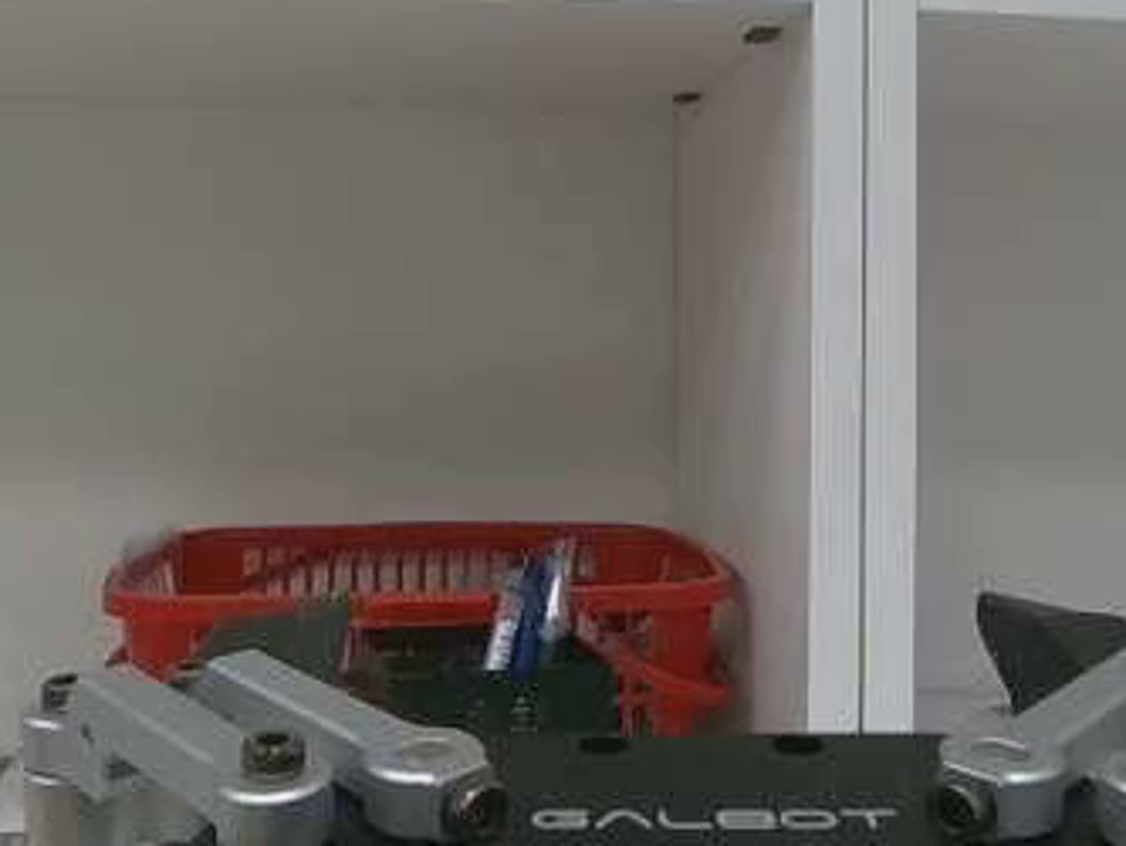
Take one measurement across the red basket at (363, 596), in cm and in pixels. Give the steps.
Real size ≈ 24.3 cm
Endpoints: (115, 568), (712, 637)
Apparent size = √((712 - 115)² + (637 - 568)²) = 601 px
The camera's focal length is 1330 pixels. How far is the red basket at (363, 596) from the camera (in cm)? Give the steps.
Distance = focal length · real size / apparent size = 1330 · 24.3 / 601 = 53.8 cm
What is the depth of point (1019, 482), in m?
0.717
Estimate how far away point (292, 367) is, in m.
0.661
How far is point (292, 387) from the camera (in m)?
0.661
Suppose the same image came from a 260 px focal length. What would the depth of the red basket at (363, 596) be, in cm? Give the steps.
Distance = focal length · real size / apparent size = 260 · 24.3 / 601 = 10.5 cm
